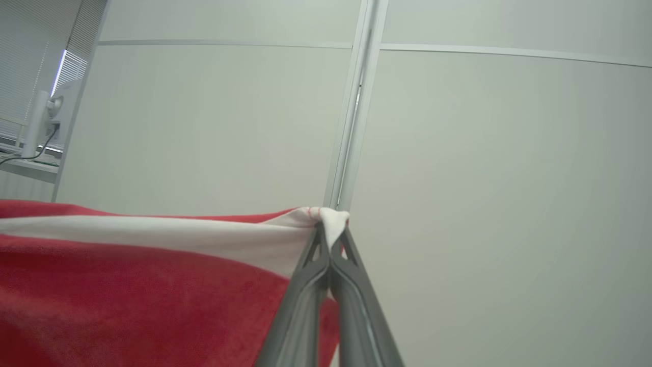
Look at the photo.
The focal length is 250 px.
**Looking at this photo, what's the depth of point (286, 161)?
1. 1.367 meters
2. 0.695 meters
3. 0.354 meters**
2.

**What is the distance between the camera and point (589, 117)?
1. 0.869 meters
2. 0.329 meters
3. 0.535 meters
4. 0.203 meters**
3.

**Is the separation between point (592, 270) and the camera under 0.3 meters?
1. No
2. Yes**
1.

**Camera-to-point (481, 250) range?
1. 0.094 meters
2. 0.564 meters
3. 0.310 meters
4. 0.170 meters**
2.

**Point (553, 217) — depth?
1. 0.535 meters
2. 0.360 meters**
1.

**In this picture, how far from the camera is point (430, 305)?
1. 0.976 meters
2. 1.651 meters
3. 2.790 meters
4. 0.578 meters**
4.

